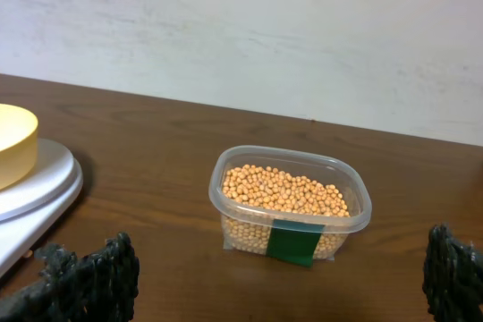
1. Depth estimate for the green label, please.
It's about 26.9 centimeters away.
2. How far in front of the end effector tip, along its axis, is the white kitchen scale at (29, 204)?
Roughly 14.9 centimeters.
3. The pale yellow bowl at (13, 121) sits on which side of the fingers, left or right?
Going by the photo, left.
4. The green label is to the right of the end effector, true?
yes
5. Sideways adjustment for the white kitchen scale?
Should be 22.5 centimeters to the left.
6. Along the approach axis only, how far from the fingertips to the pale yellow bowl?
Something like 21.1 centimeters.
